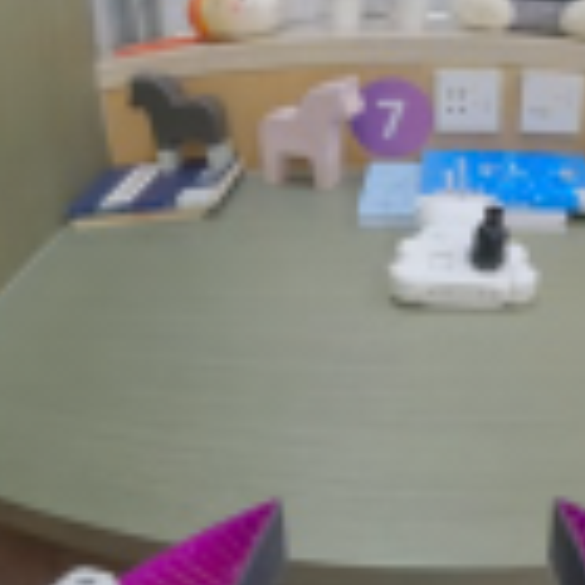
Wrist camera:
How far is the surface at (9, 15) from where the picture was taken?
0.562 metres
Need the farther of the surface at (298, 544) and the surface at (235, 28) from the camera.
The surface at (235, 28)
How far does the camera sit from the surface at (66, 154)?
0.748 metres
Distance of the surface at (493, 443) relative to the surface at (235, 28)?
0.698 metres
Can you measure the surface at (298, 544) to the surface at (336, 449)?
0.078 metres
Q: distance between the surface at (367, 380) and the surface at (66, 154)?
0.581 metres
